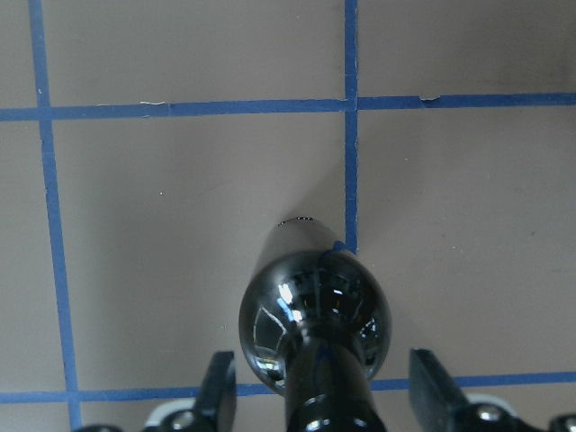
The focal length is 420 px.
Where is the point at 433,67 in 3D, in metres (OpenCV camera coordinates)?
(0.110, -0.114, 0.325)

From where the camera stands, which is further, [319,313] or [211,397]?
[319,313]

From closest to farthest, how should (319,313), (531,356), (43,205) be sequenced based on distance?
(319,313) < (43,205) < (531,356)

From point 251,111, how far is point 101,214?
14.7cm

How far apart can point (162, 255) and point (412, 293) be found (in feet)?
0.692

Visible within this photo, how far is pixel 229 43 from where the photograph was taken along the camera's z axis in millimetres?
320

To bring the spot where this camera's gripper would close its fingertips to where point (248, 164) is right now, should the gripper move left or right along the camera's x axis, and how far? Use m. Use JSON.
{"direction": "left", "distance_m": 0.046}

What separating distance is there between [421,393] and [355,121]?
0.765 feet

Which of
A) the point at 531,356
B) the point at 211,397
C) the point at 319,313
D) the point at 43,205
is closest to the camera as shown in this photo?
the point at 211,397

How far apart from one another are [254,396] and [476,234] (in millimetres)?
234

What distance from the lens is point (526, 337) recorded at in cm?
35.8

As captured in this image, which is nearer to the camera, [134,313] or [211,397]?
[211,397]

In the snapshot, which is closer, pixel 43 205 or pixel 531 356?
pixel 43 205

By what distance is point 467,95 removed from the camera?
1.080 ft

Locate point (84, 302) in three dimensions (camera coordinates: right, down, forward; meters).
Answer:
(-0.175, 0.075, 0.346)

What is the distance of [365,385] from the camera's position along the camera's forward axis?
0.433ft

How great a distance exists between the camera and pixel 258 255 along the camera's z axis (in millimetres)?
337

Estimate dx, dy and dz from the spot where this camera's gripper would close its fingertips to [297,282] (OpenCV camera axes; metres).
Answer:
(-0.009, -0.030, 0.023)

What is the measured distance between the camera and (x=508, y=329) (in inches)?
14.06

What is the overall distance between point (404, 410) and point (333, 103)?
0.891 feet

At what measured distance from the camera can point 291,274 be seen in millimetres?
187

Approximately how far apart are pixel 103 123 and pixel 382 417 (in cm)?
34.0

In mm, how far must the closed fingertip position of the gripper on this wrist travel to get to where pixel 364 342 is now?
27

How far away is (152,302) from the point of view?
348 millimetres

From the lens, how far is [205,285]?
346 mm

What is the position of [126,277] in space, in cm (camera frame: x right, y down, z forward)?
(-13.8, 5.3, 34.4)

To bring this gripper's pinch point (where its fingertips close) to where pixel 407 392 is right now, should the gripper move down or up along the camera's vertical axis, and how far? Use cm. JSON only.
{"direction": "down", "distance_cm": 9.7}
